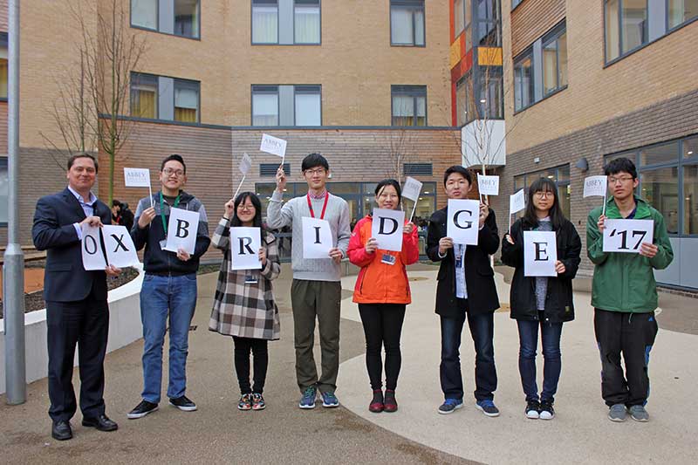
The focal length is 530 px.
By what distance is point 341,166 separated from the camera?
2008 centimetres

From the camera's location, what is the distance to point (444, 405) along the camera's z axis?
445cm

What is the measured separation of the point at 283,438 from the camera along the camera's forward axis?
13.0ft

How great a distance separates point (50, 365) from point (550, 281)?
13.3 feet

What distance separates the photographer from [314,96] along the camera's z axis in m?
20.2

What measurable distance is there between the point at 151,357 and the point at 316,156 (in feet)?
7.29

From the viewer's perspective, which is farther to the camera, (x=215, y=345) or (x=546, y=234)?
(x=215, y=345)

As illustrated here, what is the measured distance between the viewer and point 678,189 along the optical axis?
10.5 meters

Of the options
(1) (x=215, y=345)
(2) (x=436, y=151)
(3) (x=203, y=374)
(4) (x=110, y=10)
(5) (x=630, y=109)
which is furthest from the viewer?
(2) (x=436, y=151)

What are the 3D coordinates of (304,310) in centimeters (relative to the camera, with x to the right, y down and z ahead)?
(-39, 68, 462)

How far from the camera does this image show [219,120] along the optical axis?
64.2 ft

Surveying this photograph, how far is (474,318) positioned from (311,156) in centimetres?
199

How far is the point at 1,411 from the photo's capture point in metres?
4.51

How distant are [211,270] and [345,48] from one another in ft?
32.4

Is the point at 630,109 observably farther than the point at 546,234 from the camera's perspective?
Yes

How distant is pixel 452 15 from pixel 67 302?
1978 cm

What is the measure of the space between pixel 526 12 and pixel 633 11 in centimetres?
530

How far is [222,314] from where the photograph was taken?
4570 mm

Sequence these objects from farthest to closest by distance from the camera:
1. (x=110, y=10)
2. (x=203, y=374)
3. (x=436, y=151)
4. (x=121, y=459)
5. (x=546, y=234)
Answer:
(x=436, y=151) > (x=110, y=10) > (x=203, y=374) > (x=546, y=234) > (x=121, y=459)

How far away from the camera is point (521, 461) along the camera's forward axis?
357 centimetres

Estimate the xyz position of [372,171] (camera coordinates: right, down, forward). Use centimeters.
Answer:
(92, -235, 2020)

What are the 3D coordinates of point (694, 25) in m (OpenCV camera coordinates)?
(6.41, -3.83, 9.73)

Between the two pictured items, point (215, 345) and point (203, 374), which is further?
point (215, 345)
